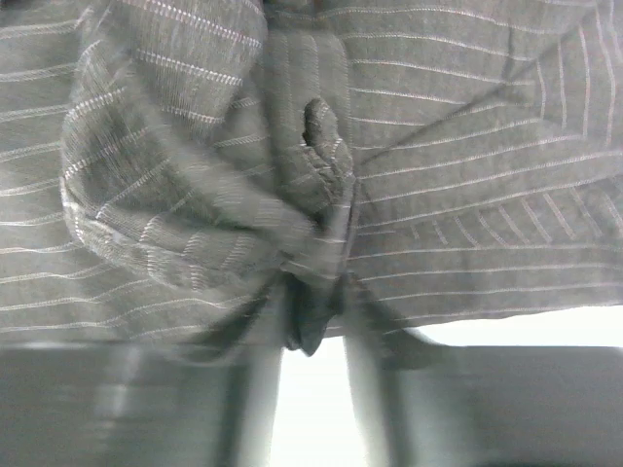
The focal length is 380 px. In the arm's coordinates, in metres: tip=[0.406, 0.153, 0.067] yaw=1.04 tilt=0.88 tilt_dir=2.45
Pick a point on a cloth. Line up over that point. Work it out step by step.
Cloth: at (193, 145)
Spot straight below the gripper: (311, 273)
Error right in the picture ≈ -0.043 m
Error up in the picture ≈ 0.047 m
Picture right, in the arm's axes = (cos(yaw), sin(yaw)) = (cos(1.04), sin(1.04)) = (0.506, 0.862)
Picture up, in the arm's axes = (-sin(yaw), cos(yaw)) = (-0.862, 0.506)
Move = error right × picture right + error up × picture up = -0.043 × (0.506, 0.862) + 0.047 × (-0.862, 0.506) = (-0.062, -0.013) m
New position = tip + move = (0.406, 0.153) + (-0.062, -0.013) = (0.344, 0.140) m
Distance to move = √((-0.062)² + (-0.013)²) = 0.063 m
Already lined up (within 0.02 m)? 0.063 ≥ 0.02, so no
